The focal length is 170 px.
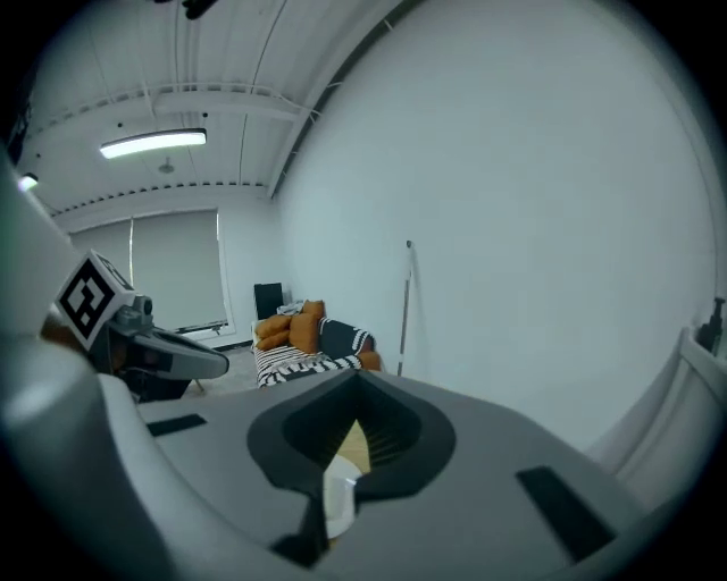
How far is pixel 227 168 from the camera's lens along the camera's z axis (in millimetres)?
1924

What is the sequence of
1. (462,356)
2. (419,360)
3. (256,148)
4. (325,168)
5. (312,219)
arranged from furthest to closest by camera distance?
1. (256,148)
2. (312,219)
3. (325,168)
4. (419,360)
5. (462,356)

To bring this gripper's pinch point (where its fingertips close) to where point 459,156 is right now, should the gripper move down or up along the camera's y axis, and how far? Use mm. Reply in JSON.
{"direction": "up", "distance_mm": 539}

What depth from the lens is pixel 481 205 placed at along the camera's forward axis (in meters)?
0.485

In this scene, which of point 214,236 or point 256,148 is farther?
point 214,236

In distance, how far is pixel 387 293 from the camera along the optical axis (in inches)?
35.79

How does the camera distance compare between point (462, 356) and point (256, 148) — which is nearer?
point (462, 356)

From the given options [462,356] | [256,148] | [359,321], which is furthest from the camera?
[256,148]

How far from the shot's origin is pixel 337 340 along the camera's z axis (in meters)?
1.241

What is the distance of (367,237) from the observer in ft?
3.214

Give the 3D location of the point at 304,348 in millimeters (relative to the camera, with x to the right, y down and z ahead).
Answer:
(-505, 550, 1431)

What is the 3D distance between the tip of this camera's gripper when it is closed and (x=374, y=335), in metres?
0.984

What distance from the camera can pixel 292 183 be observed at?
1.977 meters

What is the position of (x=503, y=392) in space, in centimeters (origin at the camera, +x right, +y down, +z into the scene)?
(52.2, 38.9, 46.8)

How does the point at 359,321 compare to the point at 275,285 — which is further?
the point at 275,285

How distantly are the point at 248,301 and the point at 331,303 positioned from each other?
6.533 ft

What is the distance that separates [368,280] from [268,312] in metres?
1.854

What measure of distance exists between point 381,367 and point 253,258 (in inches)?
105.91

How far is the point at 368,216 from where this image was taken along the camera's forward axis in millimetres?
944

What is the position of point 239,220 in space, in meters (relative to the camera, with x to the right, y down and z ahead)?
(-2.085, -1.123, 2.449)

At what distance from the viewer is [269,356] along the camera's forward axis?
1.358 m

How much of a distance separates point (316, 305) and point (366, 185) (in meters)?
1.101

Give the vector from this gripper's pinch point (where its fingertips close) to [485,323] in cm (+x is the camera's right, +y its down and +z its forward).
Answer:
(44.4, 7.9, 42.0)

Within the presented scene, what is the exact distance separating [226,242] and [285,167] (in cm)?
153.9

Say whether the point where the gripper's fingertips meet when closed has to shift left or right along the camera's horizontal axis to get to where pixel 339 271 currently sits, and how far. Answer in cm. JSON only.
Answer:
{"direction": "left", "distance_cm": 16.8}

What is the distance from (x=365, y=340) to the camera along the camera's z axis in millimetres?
1037

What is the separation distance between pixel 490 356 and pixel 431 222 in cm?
56.6
